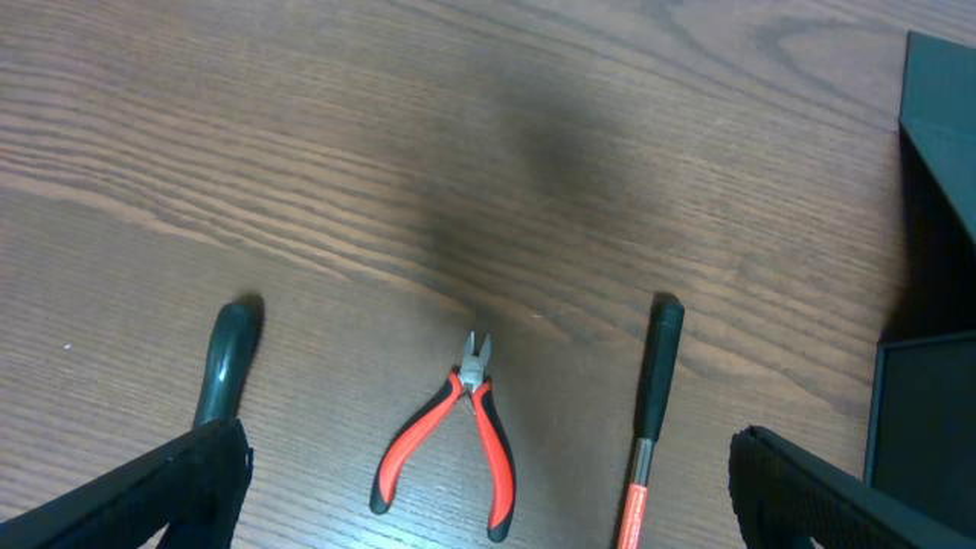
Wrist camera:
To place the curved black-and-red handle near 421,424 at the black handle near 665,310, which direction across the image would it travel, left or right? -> right
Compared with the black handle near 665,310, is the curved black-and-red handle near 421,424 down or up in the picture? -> down
